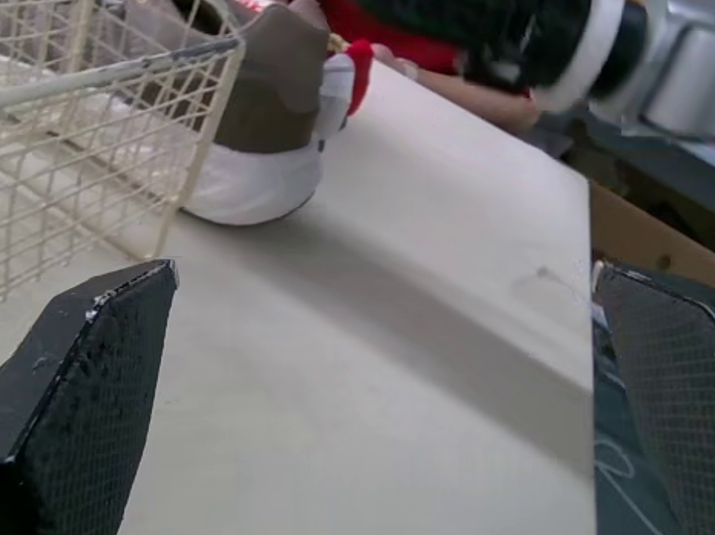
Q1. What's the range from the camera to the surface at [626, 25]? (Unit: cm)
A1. approximately 25.4 cm

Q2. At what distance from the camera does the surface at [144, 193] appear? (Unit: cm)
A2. approximately 25.2 cm

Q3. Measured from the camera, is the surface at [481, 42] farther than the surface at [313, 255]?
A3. no

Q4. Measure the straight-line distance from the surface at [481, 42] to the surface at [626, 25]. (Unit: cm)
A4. approximately 6.9 cm

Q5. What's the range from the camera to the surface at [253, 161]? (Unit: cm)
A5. approximately 28.8 cm

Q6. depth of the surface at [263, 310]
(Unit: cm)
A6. approximately 27.1 cm

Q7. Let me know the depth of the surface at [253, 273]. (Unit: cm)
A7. approximately 28.7 cm

